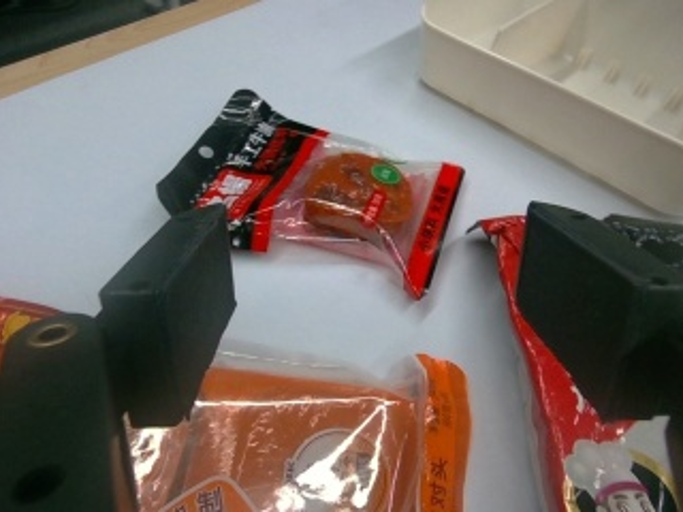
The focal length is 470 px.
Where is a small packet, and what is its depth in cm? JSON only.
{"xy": [312, 186], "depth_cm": 25.4}
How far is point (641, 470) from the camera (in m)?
0.160
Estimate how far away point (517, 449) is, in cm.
19.0
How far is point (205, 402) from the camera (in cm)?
17.9
